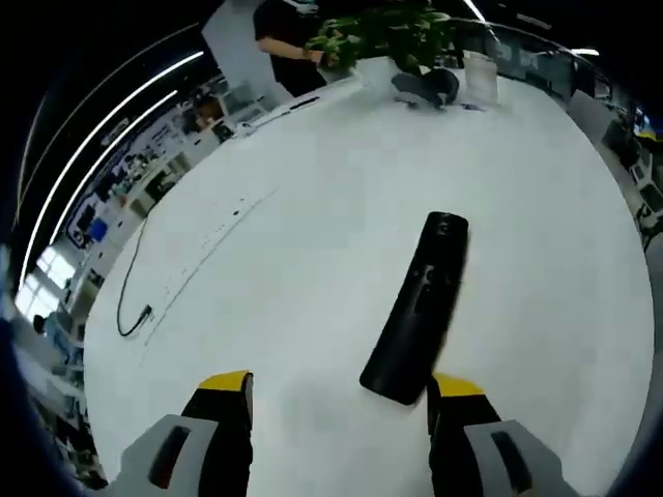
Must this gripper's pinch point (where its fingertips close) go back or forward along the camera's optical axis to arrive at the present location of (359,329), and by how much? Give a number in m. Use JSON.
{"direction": "forward", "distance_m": 0.027}

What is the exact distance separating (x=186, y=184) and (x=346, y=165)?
563 mm

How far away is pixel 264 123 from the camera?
2.051 ft

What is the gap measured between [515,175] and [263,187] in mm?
359

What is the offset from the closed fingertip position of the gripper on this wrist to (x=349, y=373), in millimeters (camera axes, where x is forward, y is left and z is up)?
(11, -7, -21)

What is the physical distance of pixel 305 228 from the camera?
227 millimetres

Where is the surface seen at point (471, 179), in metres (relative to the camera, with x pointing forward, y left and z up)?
(0.205, -0.146, 0.099)

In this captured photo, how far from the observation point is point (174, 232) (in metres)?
0.348

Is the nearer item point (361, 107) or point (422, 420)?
point (422, 420)

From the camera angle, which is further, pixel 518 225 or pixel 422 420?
pixel 518 225

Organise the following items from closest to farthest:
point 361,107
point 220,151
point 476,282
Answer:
point 476,282 → point 361,107 → point 220,151

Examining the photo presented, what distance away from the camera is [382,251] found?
0.604ft

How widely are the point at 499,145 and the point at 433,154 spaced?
0.124 metres

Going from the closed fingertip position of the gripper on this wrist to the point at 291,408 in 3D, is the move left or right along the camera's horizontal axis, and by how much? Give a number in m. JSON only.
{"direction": "left", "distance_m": 0.034}

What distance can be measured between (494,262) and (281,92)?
96.47 inches

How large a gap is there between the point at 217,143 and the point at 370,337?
2.594 metres

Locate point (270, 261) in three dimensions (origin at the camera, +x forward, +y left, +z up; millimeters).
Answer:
(214, 73, 5)

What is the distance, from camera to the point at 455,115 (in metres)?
0.315

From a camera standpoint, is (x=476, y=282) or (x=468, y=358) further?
(x=476, y=282)

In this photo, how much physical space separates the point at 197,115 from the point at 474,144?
115.85 inches

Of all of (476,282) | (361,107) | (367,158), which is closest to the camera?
(476,282)

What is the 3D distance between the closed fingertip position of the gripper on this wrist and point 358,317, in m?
0.038

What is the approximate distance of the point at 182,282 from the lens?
0.801 ft

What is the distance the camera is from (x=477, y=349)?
11.9 cm

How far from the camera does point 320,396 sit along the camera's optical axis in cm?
13.0

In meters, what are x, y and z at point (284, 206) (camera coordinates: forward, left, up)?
(0.263, 0.074, 0.075)

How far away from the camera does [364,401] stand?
122mm
